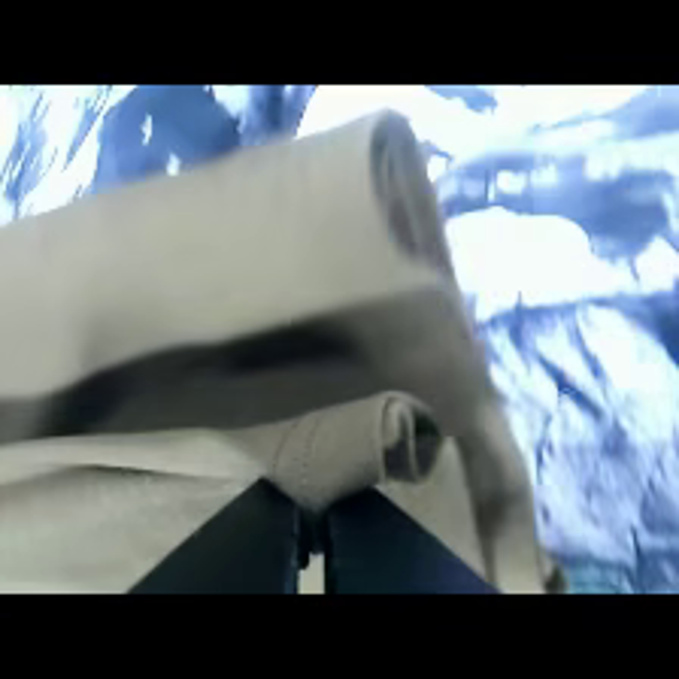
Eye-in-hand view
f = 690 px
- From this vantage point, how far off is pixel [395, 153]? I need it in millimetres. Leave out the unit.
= 179
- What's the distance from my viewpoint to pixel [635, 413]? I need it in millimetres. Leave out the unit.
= 186
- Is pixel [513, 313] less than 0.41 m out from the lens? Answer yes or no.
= yes
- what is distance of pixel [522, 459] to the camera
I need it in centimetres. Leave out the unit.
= 20.4
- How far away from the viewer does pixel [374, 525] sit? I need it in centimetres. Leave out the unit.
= 12.1
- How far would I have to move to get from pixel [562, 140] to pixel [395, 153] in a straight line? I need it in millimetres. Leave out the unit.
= 40
